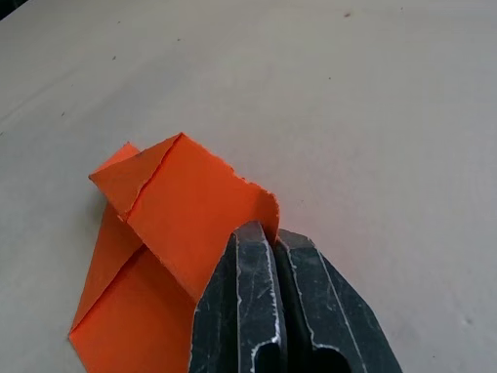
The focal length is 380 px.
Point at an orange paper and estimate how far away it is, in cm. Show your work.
Position in the image: (179, 200)
Edge pixels: (86, 368), (213, 155)
Size in pixels = √((213 − 86)² + (368 − 155)²) = 248 px
True size ≈ 9.2 cm
Distance = focal length × true size ÷ size in pixels = 380 × 9.2 ÷ 248 = 14.1 cm
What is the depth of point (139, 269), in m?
0.141
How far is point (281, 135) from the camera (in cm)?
17.6
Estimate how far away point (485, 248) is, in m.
0.113
